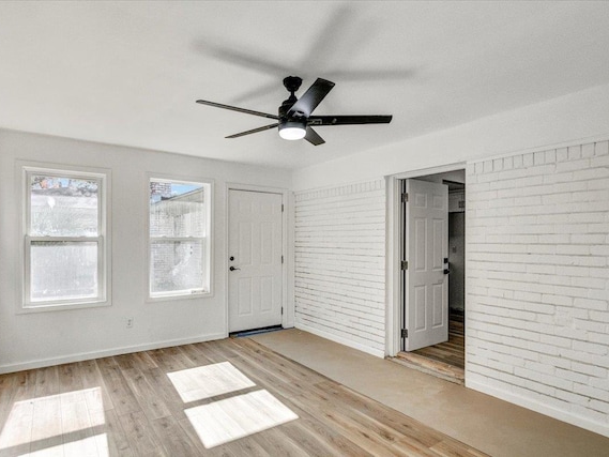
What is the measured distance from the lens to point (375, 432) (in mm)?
2620

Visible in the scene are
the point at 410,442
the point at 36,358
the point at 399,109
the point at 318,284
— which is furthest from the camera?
the point at 318,284

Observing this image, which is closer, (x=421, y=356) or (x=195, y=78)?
(x=195, y=78)

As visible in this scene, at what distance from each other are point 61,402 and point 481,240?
386cm

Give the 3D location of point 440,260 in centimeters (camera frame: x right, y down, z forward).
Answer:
(172, 41, 472)

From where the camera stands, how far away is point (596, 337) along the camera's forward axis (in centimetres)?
267

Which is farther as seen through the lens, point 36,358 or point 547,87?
point 36,358

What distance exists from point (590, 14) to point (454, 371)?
3.09 metres

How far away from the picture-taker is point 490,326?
3271 mm

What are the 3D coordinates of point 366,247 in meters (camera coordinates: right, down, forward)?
(0.75, 0.23, 4.49)

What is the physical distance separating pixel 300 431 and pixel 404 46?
2603 millimetres

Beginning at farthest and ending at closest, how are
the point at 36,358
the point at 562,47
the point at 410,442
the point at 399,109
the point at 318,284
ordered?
1. the point at 318,284
2. the point at 36,358
3. the point at 399,109
4. the point at 410,442
5. the point at 562,47

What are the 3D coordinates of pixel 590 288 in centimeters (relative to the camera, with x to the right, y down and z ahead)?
(205, 43, 271)

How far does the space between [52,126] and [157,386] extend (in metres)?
2.69

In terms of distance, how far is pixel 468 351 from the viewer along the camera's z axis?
3.43 m

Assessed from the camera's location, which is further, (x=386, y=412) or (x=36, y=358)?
(x=36, y=358)

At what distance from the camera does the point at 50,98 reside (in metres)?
2.81

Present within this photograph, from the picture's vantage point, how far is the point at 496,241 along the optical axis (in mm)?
3253

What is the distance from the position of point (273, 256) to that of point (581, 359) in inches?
148

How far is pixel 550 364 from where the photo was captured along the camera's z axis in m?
2.90

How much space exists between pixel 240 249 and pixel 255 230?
36cm

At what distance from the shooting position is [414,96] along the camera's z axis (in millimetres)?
2841

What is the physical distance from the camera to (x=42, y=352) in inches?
148
